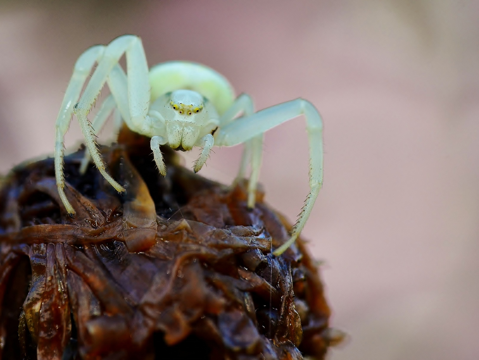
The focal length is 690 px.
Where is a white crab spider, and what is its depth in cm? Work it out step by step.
Position in the image: (177, 115)
Endpoints: (70, 85), (321, 154)
Size in the image = √((321 - 70)² + (154 - 85)²) = 260 px
Real size ≈ 1.2 cm
Distance = focal length × real size / size in the image = 690 × 1.2 / 260 = 3.2 cm
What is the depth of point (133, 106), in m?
0.031
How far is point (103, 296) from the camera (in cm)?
2.3
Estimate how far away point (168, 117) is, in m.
0.031
